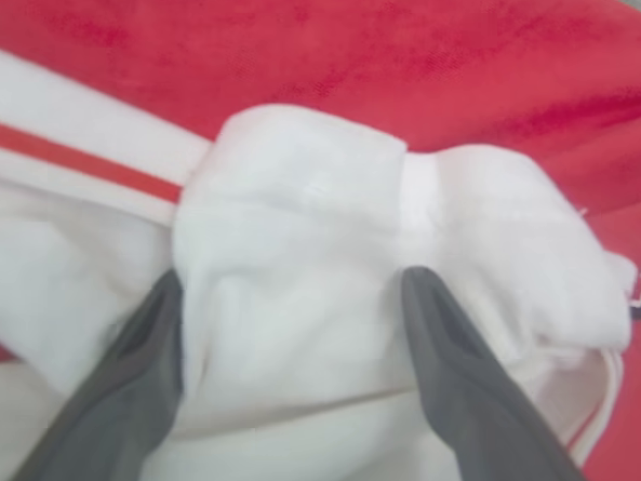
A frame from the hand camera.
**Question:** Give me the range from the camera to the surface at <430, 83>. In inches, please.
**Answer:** Around 5.2 in

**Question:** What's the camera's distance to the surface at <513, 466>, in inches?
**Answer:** Around 2.6 in

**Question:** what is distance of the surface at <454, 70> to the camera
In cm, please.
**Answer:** Around 13.4 cm

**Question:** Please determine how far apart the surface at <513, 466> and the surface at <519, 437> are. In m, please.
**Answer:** Around 0.004 m

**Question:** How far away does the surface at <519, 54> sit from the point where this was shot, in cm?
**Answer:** Around 13.9 cm

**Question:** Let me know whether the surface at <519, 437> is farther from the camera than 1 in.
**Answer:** Yes

